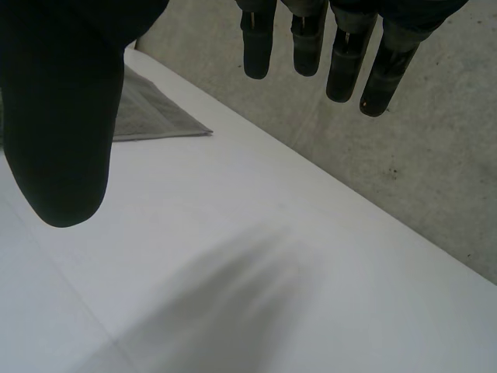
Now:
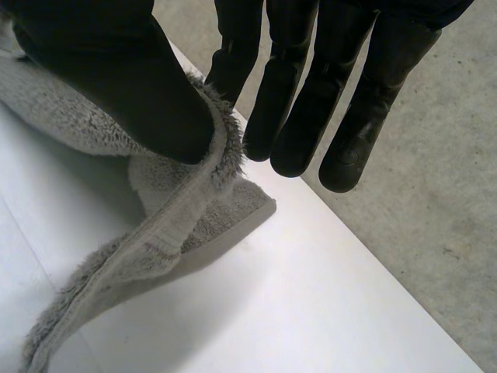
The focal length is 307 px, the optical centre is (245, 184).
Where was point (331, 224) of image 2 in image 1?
[380, 220]
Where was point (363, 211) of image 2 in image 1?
[410, 199]
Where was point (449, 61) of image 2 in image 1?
[467, 24]
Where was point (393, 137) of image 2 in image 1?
[424, 116]
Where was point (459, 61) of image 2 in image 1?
[479, 21]
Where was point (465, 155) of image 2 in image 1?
out of view
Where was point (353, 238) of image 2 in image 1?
[406, 229]
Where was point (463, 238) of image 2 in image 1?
out of view
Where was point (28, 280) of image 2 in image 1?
[100, 350]
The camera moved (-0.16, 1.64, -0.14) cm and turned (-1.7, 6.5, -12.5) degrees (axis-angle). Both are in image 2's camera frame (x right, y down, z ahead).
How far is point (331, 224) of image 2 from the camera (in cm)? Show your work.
Match in image 1: (380, 220)
Lens distortion: small
With the camera's turn undone = (380, 220) rotated by (1.7, -6.5, 12.5) degrees = (331, 233)
Disparity in y = 233 − 224 = 9 px, too small to triangulate
Estimated depth ≈ 57.4 cm
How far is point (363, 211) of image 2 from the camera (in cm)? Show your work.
Match in image 1: (410, 199)
Lens distortion: small
With the camera's turn undone = (410, 199) rotated by (1.7, -6.5, 12.5) degrees = (362, 219)
Disparity in y = 219 − 211 = 8 px, too small to triangulate
Estimated depth ≈ 61.6 cm
